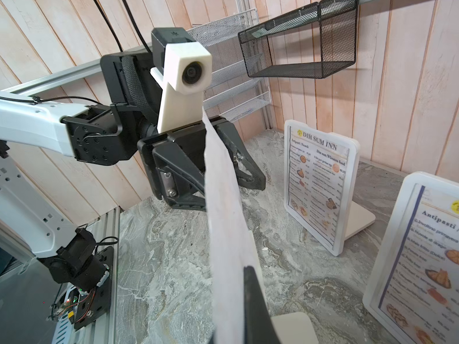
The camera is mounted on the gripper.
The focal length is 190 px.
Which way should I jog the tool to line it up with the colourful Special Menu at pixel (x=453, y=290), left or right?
Right
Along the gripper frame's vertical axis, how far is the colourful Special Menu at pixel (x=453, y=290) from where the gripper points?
10.8 centimeters down
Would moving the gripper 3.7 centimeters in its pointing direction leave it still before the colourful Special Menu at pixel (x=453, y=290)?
Yes
